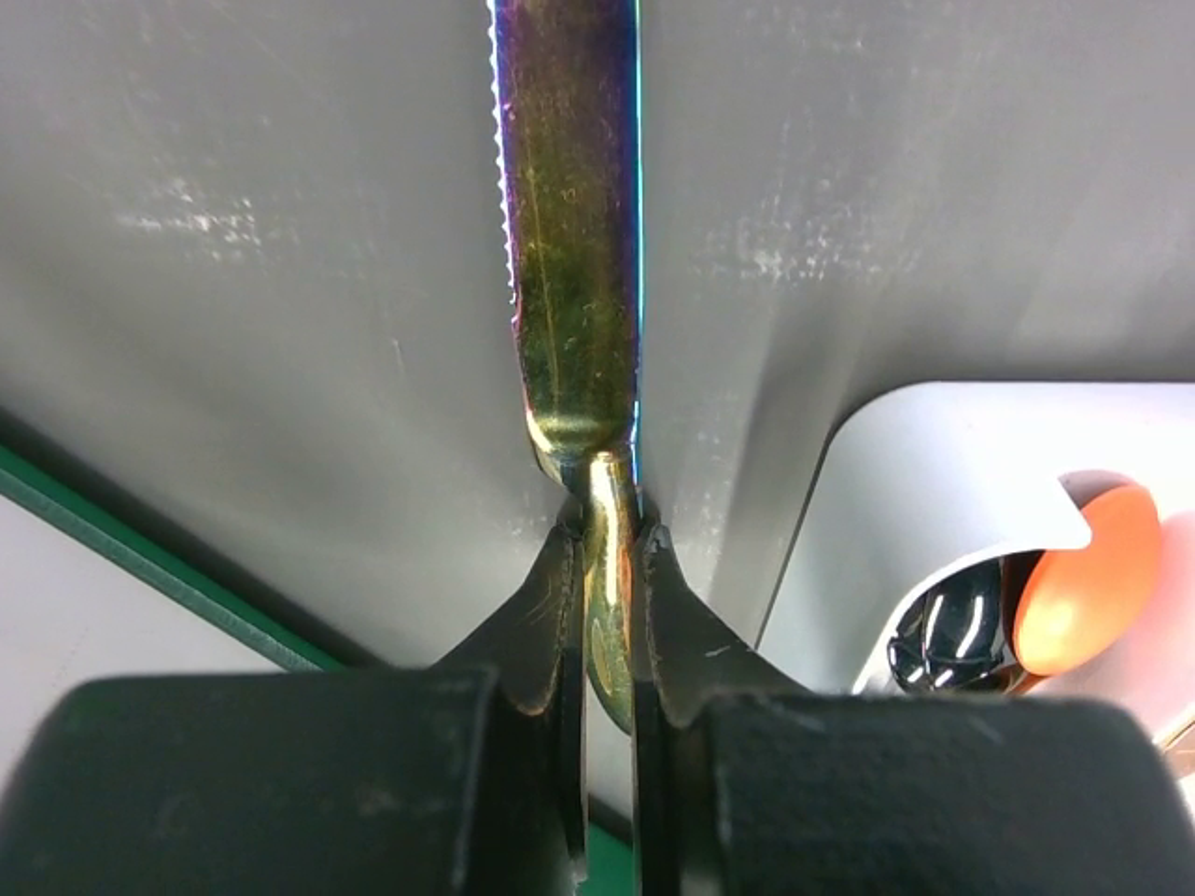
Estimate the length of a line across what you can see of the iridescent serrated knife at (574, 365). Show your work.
Physical size ~ 1.7 cm
Opposite edges: (522, 366), (637, 364)
Size in the image = sqrt((637 - 522)**2 + (366 - 364)**2) = 115 px
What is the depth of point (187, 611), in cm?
13.4
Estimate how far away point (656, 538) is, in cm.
13.8
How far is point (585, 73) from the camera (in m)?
0.086
